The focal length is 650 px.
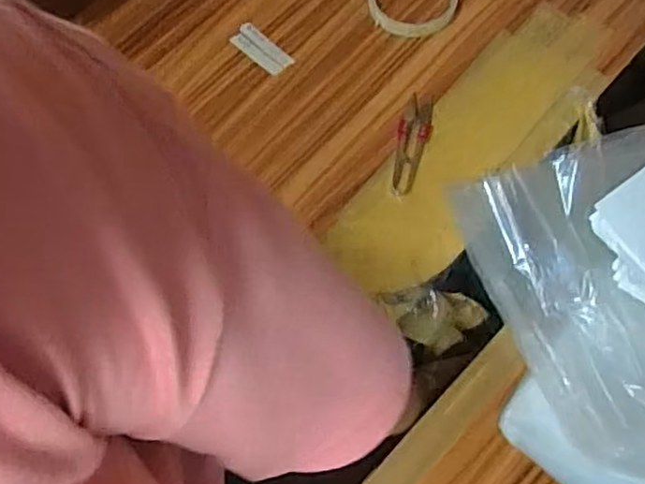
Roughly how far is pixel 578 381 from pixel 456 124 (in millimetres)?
242

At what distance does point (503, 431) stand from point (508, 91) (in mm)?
302

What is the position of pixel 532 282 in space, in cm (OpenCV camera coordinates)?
(16.2, 3.1, 50.6)

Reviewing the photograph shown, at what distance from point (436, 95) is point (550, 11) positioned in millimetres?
148

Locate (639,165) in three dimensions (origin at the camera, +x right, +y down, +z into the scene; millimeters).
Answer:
(251, -61, 519)

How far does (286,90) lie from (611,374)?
0.362 m

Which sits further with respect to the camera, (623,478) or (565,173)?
(565,173)

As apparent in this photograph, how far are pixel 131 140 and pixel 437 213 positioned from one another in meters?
0.418

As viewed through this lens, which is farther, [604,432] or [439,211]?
[439,211]

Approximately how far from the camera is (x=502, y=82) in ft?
1.963

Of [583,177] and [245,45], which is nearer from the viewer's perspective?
[583,177]

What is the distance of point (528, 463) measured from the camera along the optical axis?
47.1cm

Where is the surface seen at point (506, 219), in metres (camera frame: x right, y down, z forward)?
(0.146, -0.018, 0.517)

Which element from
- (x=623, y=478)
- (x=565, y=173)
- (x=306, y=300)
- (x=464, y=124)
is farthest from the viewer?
(x=464, y=124)

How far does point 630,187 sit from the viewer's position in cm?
51.4

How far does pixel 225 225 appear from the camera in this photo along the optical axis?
0.620 ft

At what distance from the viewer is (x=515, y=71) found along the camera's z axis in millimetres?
603

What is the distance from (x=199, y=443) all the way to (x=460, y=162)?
379 millimetres

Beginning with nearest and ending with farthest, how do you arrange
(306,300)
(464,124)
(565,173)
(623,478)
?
(306,300)
(623,478)
(565,173)
(464,124)

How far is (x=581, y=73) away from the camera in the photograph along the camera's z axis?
601mm

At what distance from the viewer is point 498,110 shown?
587 millimetres

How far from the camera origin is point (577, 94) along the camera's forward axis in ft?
1.938

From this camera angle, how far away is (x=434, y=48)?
612mm
